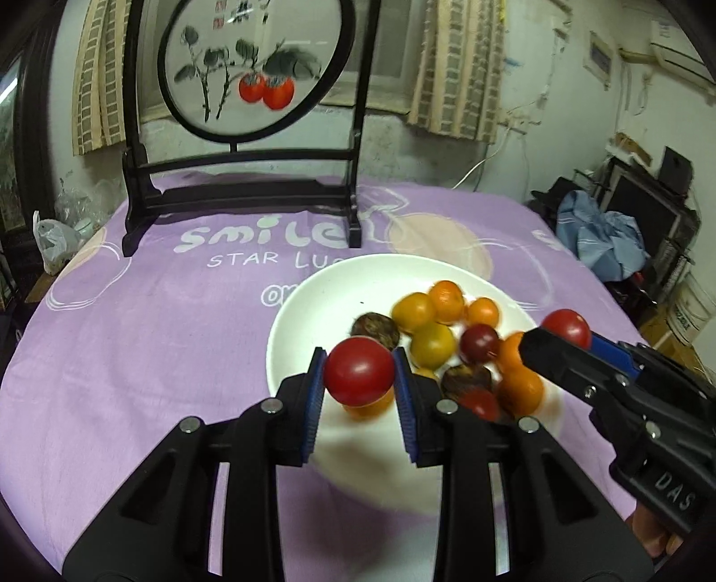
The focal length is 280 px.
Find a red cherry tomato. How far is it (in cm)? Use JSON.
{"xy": [359, 377], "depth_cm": 10.5}
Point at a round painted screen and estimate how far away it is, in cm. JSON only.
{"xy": [241, 67], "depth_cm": 24.1}
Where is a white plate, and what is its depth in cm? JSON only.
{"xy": [313, 305], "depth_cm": 24.3}
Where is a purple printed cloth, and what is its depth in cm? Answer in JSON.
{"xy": [156, 340], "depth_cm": 20.4}
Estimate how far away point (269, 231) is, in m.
0.356
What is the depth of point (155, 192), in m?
0.348
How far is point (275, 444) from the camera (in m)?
0.065
